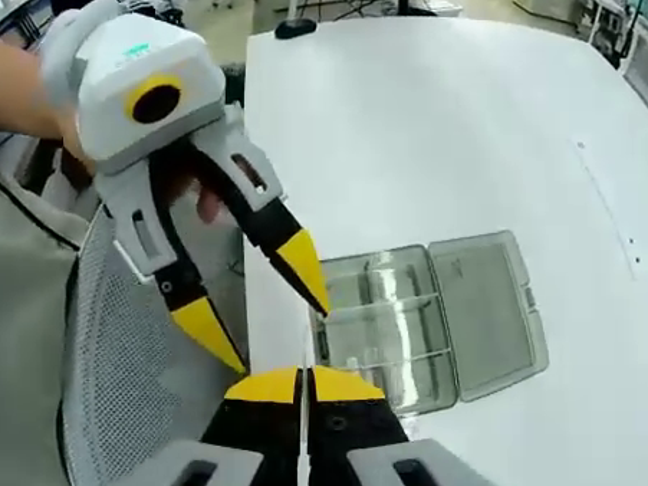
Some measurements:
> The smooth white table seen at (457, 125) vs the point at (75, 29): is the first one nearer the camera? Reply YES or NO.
NO.
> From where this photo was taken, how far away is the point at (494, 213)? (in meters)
Estimated at 0.353m.
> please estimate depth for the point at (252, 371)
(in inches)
Roughly 11.7in from the viewpoint.
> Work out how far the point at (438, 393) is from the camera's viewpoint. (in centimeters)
About 26.4cm.
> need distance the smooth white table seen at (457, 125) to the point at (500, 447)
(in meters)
It's about 0.447m.
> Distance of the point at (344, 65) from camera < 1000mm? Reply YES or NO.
YES.
